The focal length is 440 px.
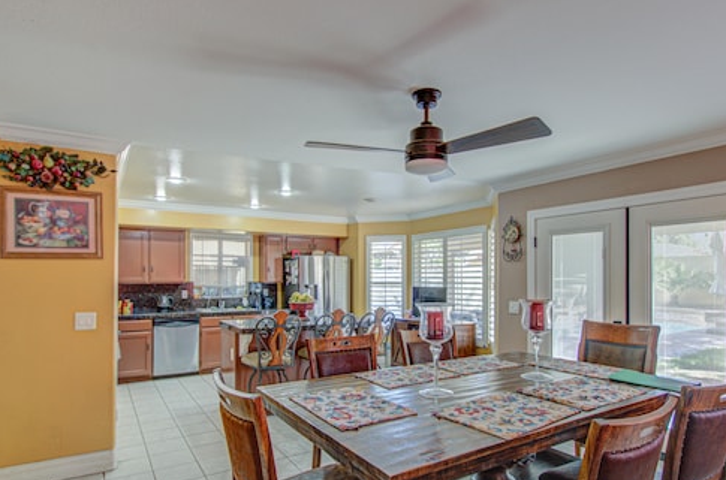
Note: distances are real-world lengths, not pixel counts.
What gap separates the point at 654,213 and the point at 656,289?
59 centimetres

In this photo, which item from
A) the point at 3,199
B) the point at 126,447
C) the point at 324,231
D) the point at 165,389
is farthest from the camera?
the point at 324,231

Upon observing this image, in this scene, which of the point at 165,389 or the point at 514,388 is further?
the point at 165,389

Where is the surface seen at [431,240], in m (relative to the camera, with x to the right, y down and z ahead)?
(1.09, 0.01, 6.96)

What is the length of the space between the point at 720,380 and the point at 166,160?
15.4ft

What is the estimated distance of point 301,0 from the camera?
166 cm

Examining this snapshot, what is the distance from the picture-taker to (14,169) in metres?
3.03

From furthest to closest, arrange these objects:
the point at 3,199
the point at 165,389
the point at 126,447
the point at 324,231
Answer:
the point at 324,231
the point at 165,389
the point at 126,447
the point at 3,199

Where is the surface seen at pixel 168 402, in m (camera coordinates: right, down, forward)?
(-2.16, 1.83, 4.88)

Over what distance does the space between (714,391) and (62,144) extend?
12.9 ft

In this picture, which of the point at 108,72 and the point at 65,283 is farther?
the point at 65,283

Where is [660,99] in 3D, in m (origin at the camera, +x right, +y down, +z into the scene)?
(1.67, -0.78, 2.51)

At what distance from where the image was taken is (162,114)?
278 centimetres

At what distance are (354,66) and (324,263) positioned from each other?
5.47 metres

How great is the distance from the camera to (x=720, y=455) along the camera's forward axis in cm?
165

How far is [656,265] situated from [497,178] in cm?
163

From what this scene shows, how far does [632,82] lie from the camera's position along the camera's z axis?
231cm

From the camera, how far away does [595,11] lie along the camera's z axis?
1.69 m

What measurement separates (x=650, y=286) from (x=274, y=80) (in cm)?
310

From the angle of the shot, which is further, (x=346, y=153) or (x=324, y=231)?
(x=324, y=231)

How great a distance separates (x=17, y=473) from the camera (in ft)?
9.60

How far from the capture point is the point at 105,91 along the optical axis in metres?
2.46

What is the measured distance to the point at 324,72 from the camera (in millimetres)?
2214
